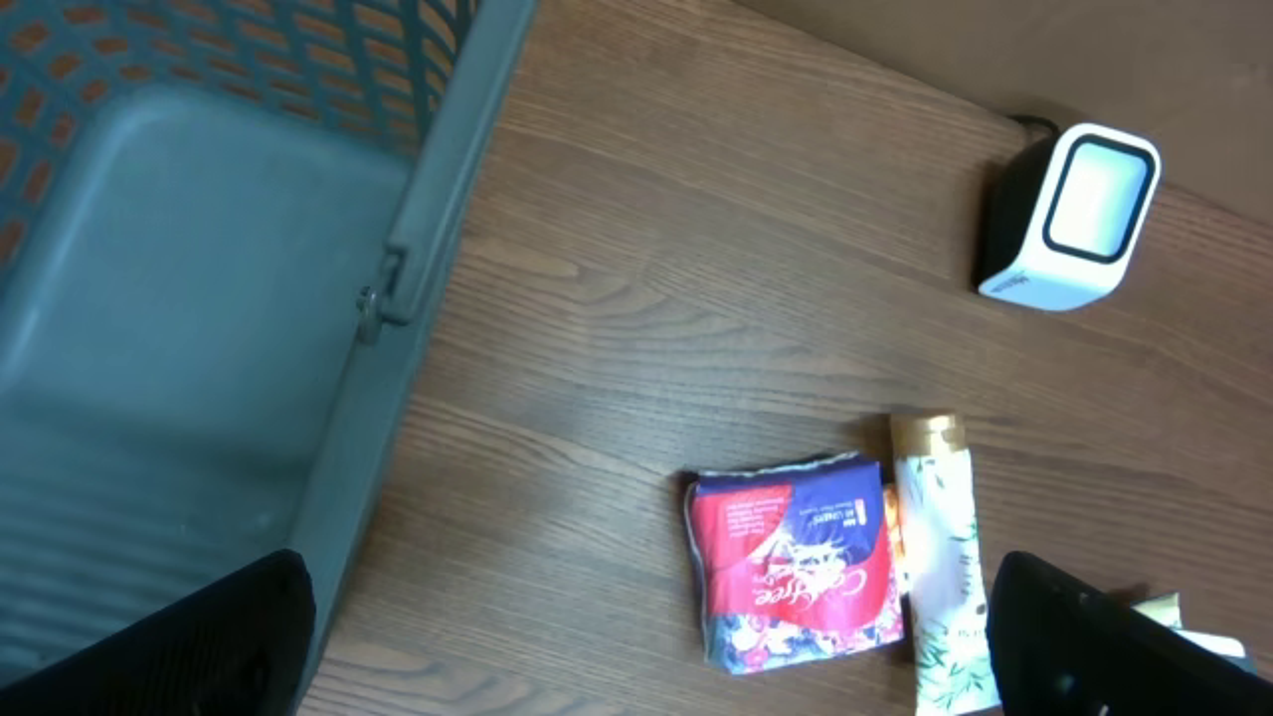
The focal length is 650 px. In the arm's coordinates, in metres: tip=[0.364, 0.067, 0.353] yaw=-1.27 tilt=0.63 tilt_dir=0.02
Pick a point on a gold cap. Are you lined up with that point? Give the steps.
Gold cap: pixel (925, 434)
Going straight down, the gripper lands at: (530, 484)
Offset right in the picture ≈ 0.262 m
Offset up in the picture ≈ 0.037 m
Picture right, in the arm's axes = (cos(yaw), sin(yaw)) = (cos(-1.27), sin(-1.27)) = (0.296, -0.955)
Picture up, in the arm's axes = (-sin(yaw), cos(yaw)) = (0.955, 0.296)
Move = offset right × picture right + offset up × picture up = 0.262 × (0.296, -0.955) + 0.037 × (0.955, 0.296) = (0.113, -0.239) m
Target = tip + move = (0.364, 0.067) + (0.113, -0.239) = (0.477, -0.172) m
Distance to move = √(0.113² + (-0.239)²) = 0.264 m
Lined up (within 0.02 m)? 0.264 ≥ 0.02, so no
